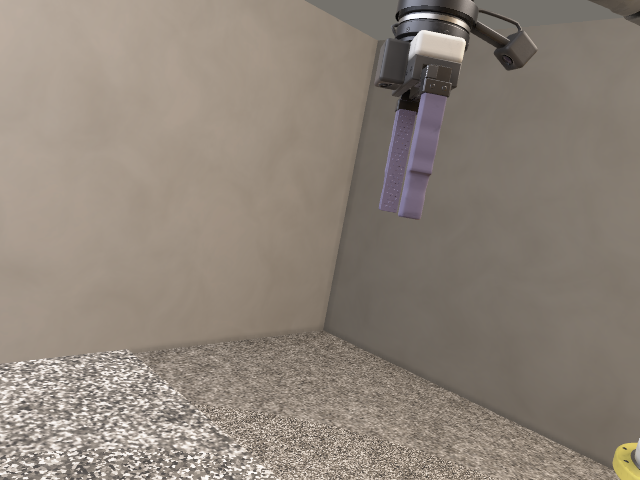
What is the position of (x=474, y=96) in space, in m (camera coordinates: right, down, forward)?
(0.970, -0.901, 3.080)

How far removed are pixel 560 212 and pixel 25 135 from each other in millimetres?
2702

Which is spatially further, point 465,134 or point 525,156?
point 465,134

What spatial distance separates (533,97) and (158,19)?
209.8 cm

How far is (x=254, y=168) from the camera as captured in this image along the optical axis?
310.8 centimetres

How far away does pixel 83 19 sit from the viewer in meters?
2.261

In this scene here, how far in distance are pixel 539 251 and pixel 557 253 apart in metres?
0.097

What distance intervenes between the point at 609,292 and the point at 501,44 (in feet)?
8.189

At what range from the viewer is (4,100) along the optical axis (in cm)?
211.5

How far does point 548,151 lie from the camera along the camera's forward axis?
2.750m

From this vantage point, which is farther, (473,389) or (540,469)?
(473,389)

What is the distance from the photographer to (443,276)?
3.174 m

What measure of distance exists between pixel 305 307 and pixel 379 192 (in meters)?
1.022

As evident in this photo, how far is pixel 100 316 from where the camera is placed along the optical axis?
2.612 metres

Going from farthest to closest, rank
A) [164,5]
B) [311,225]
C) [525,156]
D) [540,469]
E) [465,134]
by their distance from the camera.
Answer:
1. [311,225]
2. [465,134]
3. [525,156]
4. [164,5]
5. [540,469]

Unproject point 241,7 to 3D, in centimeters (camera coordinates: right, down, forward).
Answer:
(-44.9, -133.1, 280.8)

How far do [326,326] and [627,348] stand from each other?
81.34 inches

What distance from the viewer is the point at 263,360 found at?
9.988 feet

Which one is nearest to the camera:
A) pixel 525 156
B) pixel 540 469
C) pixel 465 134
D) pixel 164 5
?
pixel 540 469

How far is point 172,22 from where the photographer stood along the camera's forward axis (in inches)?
100.42

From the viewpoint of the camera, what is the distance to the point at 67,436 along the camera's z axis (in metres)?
0.603

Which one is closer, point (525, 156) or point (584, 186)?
point (584, 186)

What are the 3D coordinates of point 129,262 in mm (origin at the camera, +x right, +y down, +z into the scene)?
(-1033, 122, 2662)
